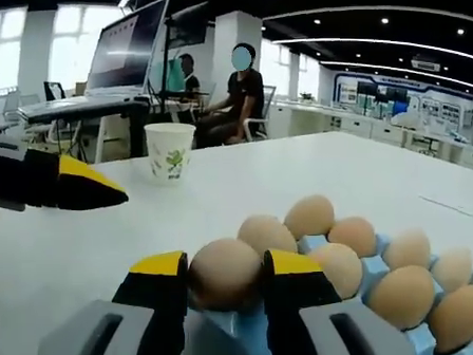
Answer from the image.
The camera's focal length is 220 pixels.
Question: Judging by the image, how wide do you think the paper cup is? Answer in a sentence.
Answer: Edge to edge, the paper cup spans 5.9 centimeters.

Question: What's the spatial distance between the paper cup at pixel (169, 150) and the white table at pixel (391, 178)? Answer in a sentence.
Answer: Taking depth into account, the paper cup and the white table are 45.3 centimeters apart.

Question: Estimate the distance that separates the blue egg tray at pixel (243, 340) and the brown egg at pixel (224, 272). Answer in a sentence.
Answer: The estimated distance from the brown egg to the blue egg tray is 3.8 centimeters.

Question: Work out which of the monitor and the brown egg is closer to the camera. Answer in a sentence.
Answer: Of the monitor and the brown egg, the lower depth value goes to the brown egg.

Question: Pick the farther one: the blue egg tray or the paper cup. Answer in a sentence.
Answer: Looking at the blue egg tray and the paper cup, the one further back is the paper cup.

